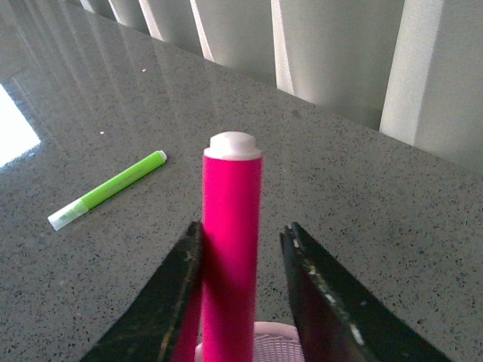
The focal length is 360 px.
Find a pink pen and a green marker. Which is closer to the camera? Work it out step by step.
Pink pen: at (233, 158), depth: about 8.4 cm
Green marker: at (156, 160), depth: about 39.2 cm
Comparison: 8.4 < 39.2
Answer: pink pen
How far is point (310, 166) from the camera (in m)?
0.352
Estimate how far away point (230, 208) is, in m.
0.086
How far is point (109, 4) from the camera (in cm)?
74.9
